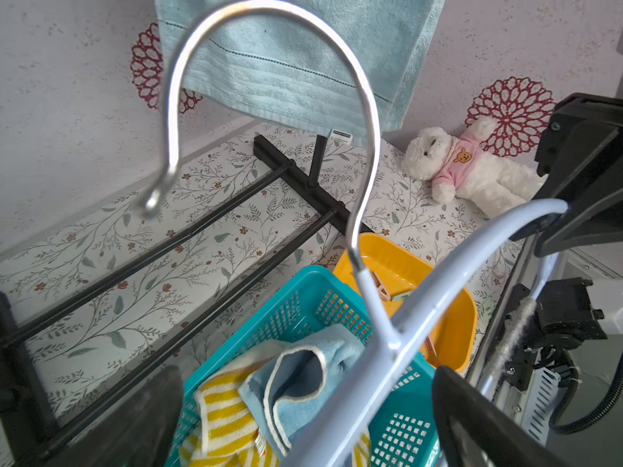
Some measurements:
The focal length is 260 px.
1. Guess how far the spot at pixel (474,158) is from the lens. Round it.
approx. 0.60 m
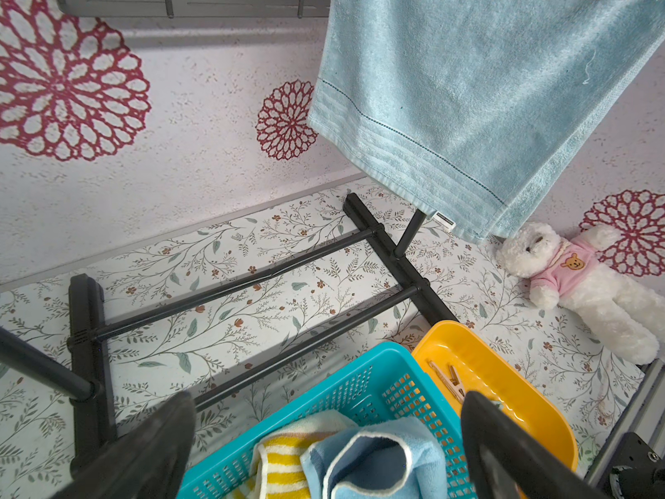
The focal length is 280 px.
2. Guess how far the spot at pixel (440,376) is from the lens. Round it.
approx. 0.48 m
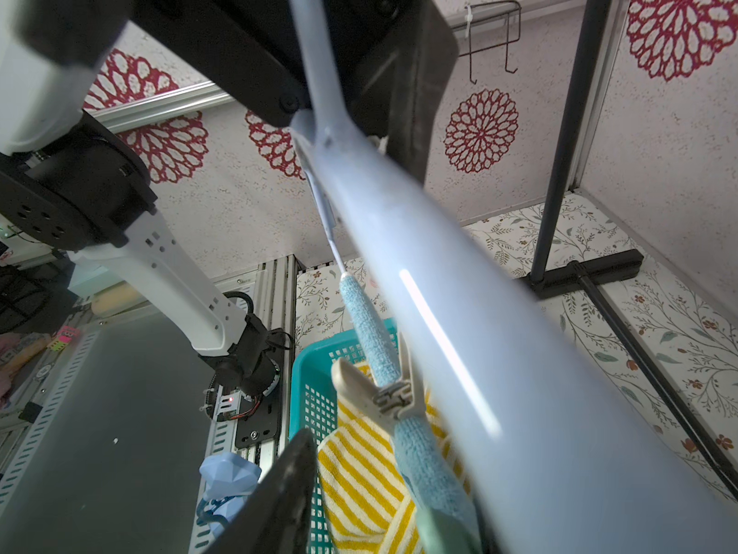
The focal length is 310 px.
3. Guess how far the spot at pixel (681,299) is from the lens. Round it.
approx. 0.48 m
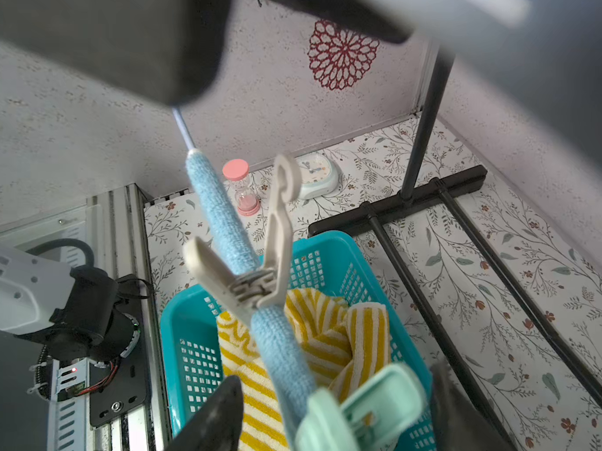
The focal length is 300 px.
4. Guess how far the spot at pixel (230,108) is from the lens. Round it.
approx. 0.63 m
